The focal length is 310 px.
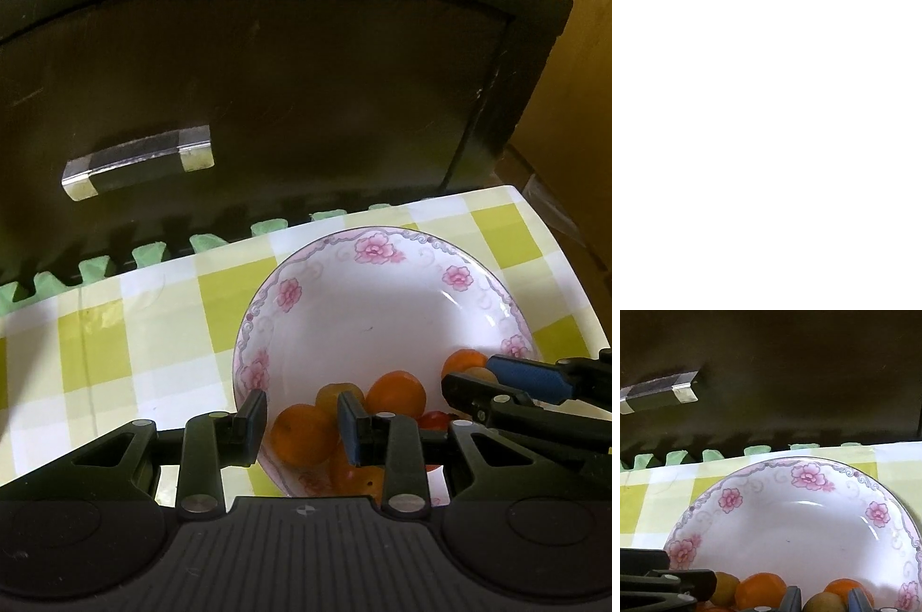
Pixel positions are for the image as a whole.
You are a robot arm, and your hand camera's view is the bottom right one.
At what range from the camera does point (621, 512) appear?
297 millimetres

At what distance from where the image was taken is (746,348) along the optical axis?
9.01 inches

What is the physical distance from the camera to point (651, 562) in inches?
6.88

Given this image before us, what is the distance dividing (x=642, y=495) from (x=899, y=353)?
0.27m

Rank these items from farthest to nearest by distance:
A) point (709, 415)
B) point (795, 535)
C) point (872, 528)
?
1. point (709, 415)
2. point (795, 535)
3. point (872, 528)

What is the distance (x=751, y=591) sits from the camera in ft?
0.58

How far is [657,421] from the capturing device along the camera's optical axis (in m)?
0.30

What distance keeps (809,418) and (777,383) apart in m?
0.04

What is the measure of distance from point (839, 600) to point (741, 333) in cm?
19.0

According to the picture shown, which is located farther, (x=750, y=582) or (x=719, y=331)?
(x=719, y=331)

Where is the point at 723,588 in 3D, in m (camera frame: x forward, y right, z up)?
(0.187, -0.032, -0.079)

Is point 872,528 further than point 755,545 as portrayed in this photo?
No

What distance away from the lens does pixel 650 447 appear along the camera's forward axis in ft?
1.09

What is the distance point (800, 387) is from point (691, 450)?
14.0cm

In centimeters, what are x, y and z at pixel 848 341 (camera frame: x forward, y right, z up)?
(20.8, 5.1, 8.7)

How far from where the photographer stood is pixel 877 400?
0.24 metres

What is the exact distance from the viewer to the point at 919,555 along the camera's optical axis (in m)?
0.16

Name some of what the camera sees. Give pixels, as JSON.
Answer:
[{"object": "clear handle", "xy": [656, 394]}]
